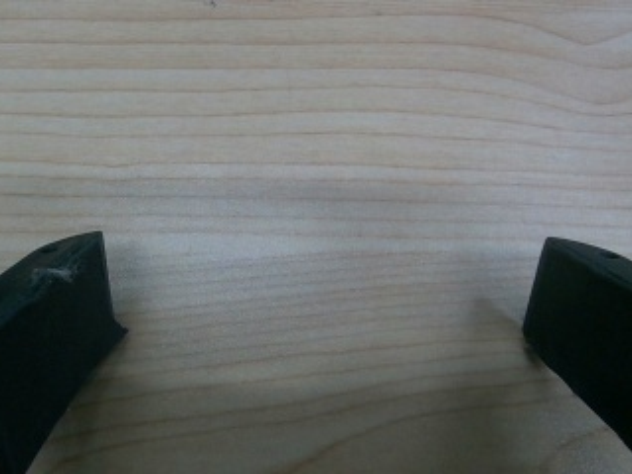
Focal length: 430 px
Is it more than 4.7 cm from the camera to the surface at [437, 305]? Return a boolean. true
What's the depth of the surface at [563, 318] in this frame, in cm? It's 7.8 cm away.
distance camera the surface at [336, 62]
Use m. 0.132 m.
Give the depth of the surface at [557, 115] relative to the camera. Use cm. I'd say 13.0 cm.
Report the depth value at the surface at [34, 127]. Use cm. About 11.4 cm.
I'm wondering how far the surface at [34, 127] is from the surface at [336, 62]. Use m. ~0.090 m
